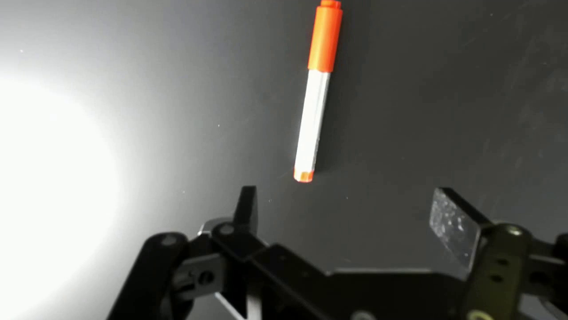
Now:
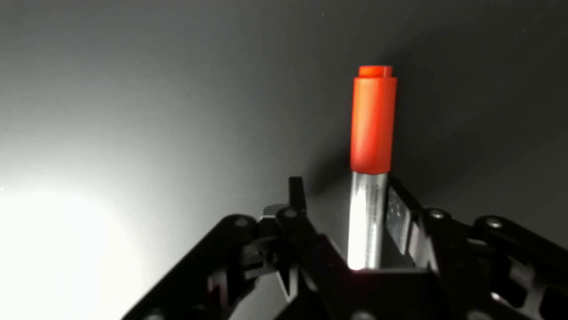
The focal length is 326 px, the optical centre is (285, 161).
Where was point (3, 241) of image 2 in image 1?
[17, 93]
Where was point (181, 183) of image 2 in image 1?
[166, 62]
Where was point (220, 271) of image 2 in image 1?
on the gripper
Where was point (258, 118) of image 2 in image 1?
[225, 21]
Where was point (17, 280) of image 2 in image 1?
[26, 126]
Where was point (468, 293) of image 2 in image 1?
on the gripper
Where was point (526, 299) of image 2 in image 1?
on the gripper
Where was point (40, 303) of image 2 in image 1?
[44, 147]
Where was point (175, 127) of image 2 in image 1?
[166, 19]
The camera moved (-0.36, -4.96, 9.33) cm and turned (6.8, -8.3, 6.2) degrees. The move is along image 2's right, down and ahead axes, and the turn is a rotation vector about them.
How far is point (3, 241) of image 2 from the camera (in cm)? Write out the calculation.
Match in image 1: (17, 93)
Lens distortion: small
Corrected for the turn = (17, 93) rotated by (-6.8, 8.3, -6.2) degrees = (88, 161)
Disparity in x = 88 - 3 = 85 px
Pixels from centre = 88 - 285 = -197 px
Depth = (focal length · move right - pixels from centre · move ahead) / disparity = (326 · (-0.36) - (-197) · 9.33) / 85 = (-117.36 - (-1838.01)) / 85 = 1720.65 / 85 = 20.2 cm
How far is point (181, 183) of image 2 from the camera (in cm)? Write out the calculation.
Match in image 1: (166, 62)
Lens distortion: small
Corrected for the turn = (166, 62) rotated by (-6.8, 8.3, -6.2) degrees = (212, 116)
Disparity in y = 116 - 183 = -67 px
Pixels from centre = 116 - 161 = -45 px
Depth = (focal length · move down - pixels from centre · move ahead) / disparity = (326 · (-4.96) - (-45) · 9.33) / (-67) = (-1616.96 - (-419.85)) / (-67) = -1197.11 / (-67) = 17.9 cm
